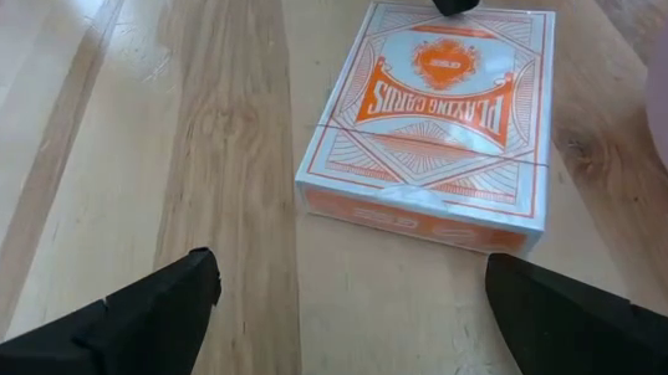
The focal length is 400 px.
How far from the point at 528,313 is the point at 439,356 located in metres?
0.03

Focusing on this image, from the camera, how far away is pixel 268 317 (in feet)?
0.37

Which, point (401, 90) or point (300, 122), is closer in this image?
point (401, 90)

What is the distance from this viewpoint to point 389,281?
4.61 inches

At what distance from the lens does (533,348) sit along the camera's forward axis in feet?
0.29

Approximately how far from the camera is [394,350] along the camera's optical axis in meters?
0.11

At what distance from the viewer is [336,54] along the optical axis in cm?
17.5

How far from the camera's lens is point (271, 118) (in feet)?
0.52

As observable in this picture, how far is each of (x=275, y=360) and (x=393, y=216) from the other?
0.168 ft

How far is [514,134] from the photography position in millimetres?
119

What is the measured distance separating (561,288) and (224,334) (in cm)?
8.5

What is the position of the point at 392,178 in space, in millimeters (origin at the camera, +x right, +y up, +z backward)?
(16, 3, -114)

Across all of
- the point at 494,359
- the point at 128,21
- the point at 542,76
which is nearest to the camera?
the point at 494,359

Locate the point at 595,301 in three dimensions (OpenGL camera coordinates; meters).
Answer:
(0.049, -0.021, -0.078)

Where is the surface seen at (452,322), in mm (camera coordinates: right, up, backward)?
(32, -36, -109)

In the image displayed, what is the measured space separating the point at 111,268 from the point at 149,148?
0.164 feet

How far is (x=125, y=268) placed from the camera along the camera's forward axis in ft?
0.41

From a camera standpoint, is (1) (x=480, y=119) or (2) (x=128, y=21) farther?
(2) (x=128, y=21)

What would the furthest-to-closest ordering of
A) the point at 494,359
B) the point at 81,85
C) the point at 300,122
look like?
the point at 81,85 → the point at 300,122 → the point at 494,359

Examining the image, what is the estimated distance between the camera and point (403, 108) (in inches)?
5.04

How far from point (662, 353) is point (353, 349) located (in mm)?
66

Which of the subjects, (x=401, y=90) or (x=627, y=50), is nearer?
(x=401, y=90)

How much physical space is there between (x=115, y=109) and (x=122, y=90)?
1.2cm
